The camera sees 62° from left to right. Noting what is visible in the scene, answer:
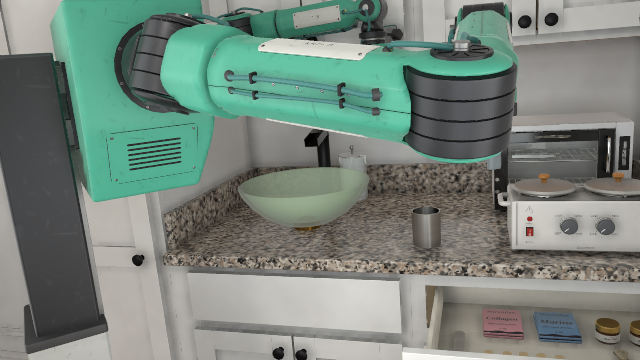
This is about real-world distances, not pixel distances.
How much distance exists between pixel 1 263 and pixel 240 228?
4.956 ft

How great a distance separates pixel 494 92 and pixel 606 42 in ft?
4.402

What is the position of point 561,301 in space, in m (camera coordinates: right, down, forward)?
(0.581, 0.292, 1.281)

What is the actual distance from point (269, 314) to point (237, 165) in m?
0.655

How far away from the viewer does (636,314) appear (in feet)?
4.026

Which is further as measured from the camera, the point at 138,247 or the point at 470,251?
the point at 138,247

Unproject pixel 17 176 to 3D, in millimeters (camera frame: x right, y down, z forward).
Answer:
(-462, -5, 812)

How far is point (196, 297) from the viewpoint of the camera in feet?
4.642

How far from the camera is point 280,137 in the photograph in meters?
1.916

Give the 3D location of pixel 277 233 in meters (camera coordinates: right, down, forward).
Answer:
(-0.120, 0.151, 1.502)

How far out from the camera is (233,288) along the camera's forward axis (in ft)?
4.516

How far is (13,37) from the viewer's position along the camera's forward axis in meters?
1.388

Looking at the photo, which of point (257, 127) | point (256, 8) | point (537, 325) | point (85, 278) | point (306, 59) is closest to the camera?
point (306, 59)

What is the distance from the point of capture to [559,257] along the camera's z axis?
1.179m

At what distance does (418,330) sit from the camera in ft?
4.212

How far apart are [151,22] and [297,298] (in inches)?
32.82

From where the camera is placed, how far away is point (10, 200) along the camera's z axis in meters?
0.813

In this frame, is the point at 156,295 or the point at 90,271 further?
the point at 156,295

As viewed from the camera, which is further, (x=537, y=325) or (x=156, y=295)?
(x=156, y=295)

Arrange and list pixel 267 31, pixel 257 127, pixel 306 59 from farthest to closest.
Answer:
pixel 257 127, pixel 267 31, pixel 306 59

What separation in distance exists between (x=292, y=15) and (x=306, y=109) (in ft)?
2.873

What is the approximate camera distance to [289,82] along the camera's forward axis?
0.554 metres

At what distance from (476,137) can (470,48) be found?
8.5 centimetres
